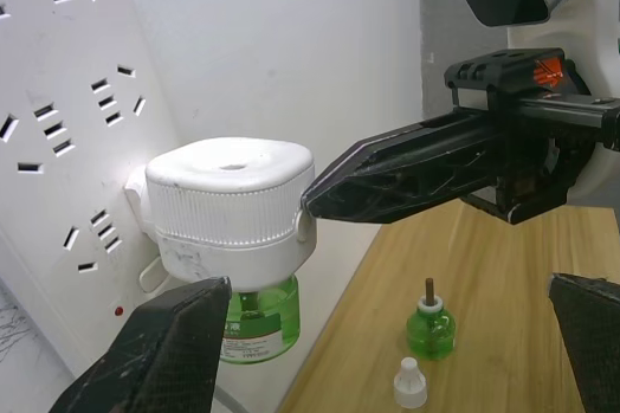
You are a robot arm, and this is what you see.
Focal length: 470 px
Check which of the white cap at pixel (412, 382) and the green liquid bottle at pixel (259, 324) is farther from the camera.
the white cap

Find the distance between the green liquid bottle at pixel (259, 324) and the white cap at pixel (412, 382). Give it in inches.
8.6 in

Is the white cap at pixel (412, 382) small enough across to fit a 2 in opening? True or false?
true

